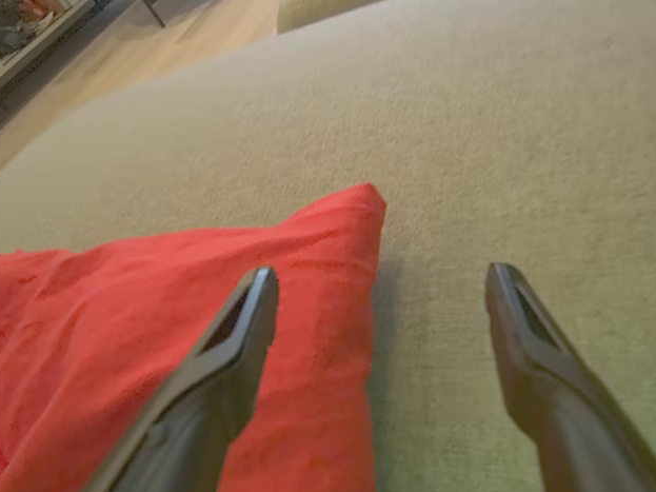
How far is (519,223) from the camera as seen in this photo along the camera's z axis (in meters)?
0.179

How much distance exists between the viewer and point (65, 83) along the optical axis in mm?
2109

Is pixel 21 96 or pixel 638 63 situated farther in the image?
pixel 21 96

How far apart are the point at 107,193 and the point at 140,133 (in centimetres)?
7.5

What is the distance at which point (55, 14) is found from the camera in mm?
2280

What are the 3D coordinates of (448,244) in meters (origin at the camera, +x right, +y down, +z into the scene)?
(0.044, 0.000, 0.188)

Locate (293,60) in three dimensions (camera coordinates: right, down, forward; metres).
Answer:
(-0.025, -0.134, 0.368)

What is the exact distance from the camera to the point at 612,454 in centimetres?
6.8

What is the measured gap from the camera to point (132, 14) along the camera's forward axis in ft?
7.787

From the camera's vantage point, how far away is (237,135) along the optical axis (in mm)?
322

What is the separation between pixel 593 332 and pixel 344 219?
83 mm

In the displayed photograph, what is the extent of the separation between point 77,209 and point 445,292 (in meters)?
0.283

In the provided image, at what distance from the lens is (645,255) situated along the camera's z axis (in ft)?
0.495

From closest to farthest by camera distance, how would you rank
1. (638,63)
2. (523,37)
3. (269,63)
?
(638,63) → (523,37) → (269,63)

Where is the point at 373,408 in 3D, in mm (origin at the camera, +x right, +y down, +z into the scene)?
(14, 50, 166)

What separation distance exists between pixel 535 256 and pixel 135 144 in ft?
1.046

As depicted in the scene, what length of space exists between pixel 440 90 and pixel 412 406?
0.523 ft

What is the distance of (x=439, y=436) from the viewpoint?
151 millimetres

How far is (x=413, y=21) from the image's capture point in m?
0.322

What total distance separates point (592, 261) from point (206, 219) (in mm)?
187

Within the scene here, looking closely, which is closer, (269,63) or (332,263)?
(332,263)

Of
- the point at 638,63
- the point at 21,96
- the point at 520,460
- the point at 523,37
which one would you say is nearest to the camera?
the point at 520,460
